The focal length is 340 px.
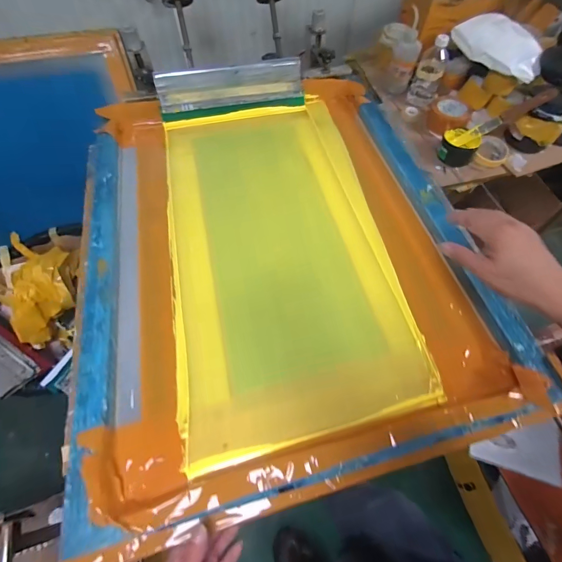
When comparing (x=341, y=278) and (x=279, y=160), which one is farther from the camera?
(x=279, y=160)

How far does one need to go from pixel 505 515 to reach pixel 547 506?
24.2 cm

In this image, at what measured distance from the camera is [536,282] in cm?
35.2

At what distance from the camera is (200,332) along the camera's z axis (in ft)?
1.917

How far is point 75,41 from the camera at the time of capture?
1077mm

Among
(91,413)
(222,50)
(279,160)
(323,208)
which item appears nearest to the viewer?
(91,413)

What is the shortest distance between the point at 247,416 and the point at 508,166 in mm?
865

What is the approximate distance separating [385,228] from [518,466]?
0.700m

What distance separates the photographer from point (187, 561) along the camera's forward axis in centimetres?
40.2

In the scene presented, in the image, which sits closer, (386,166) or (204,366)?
(204,366)

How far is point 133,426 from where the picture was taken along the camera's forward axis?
526mm

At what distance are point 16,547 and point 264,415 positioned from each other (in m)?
0.517

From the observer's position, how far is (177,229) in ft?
2.240

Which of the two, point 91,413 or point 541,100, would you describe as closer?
point 91,413

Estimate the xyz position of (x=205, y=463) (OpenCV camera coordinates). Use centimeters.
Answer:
(-10.2, 24.6, 49.7)

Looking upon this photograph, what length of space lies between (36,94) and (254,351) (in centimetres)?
142.4

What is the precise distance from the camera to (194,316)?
0.596 metres

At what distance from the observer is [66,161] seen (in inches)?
57.23

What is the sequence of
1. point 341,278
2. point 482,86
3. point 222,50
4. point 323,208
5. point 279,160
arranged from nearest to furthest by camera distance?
point 341,278
point 323,208
point 279,160
point 482,86
point 222,50

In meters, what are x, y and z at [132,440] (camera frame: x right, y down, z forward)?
(-0.210, 0.222, 0.516)

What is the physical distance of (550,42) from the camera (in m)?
0.958

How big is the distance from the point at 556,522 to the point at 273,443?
715 mm

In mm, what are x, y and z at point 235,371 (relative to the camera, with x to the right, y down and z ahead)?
(-71, 139, 557)
